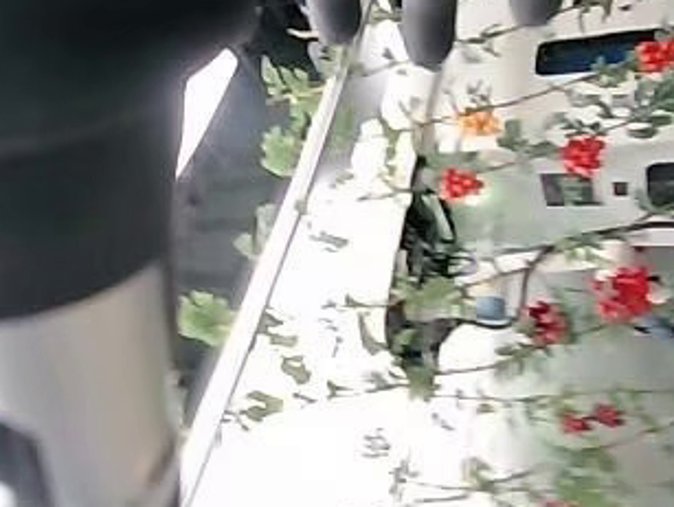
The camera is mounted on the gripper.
the spot at 88,420 vs the spot at 9,42 nearer camera = the spot at 9,42
the spot at 117,361 or the spot at 88,18 in front = the spot at 88,18
depth to the spot at 150,501 = 10.4 centimeters
